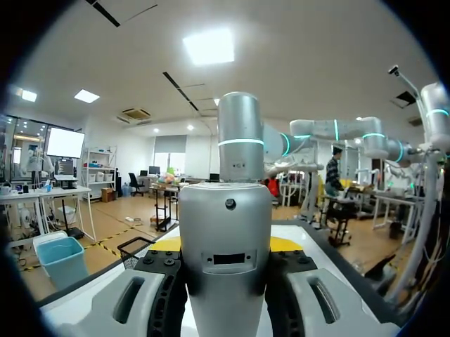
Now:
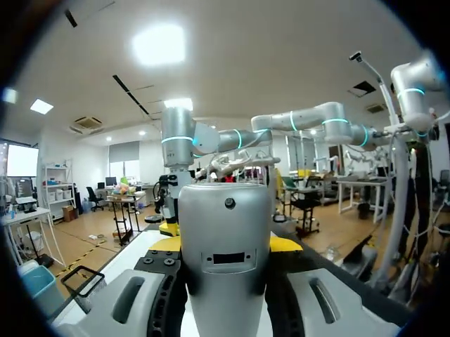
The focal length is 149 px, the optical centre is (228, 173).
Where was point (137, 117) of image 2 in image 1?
[186, 112]
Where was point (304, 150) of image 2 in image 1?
[347, 160]
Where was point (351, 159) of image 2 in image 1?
[390, 174]
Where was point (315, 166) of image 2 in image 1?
[357, 177]
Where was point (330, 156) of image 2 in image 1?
[372, 168]
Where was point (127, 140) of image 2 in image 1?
[174, 133]
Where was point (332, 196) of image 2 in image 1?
[368, 211]
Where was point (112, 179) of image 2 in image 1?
[155, 168]
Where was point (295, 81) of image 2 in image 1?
[341, 87]
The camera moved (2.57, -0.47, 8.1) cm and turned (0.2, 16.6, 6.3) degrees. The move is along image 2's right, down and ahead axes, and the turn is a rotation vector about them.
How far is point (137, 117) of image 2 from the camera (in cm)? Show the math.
Match in image 1: (186, 112)
Lens distortion: too large to triangulate
Estimated depth ≈ 314.9 cm
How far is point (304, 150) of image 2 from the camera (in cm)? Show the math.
Match in image 1: (347, 160)
Lens distortion: too large to triangulate
Estimated depth ≈ 450.2 cm
